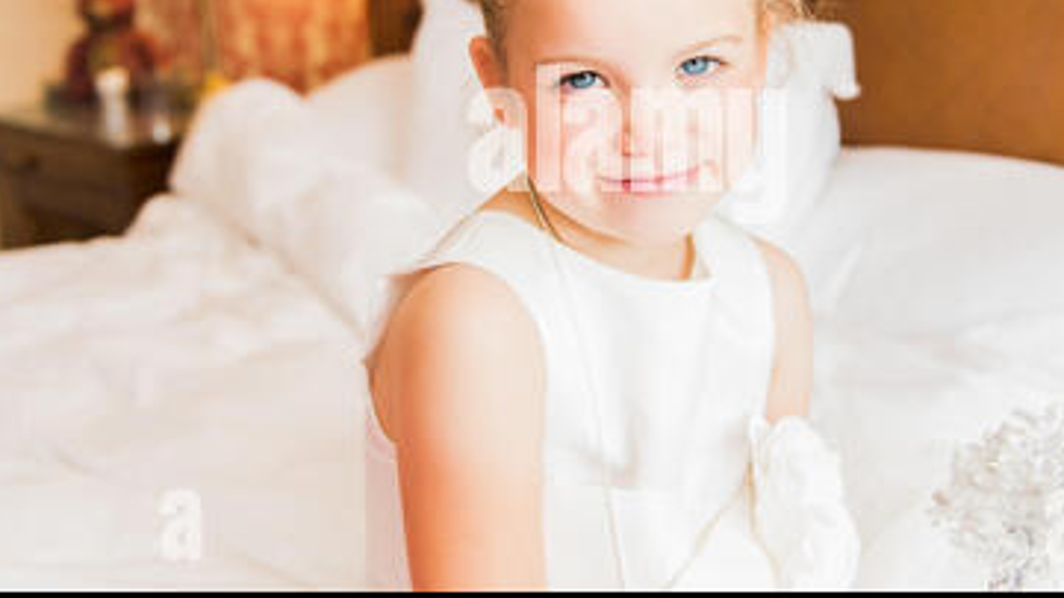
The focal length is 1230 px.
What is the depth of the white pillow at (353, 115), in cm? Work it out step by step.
Edge pixels: (396, 55), (396, 178)
Physical span ~ 19.4 cm
Span in pixels = 178 - 55 = 123 px
Distance from the camera = focal length * physical span / span in pixels = 1230 * 19.4 / 123 = 194.0 cm
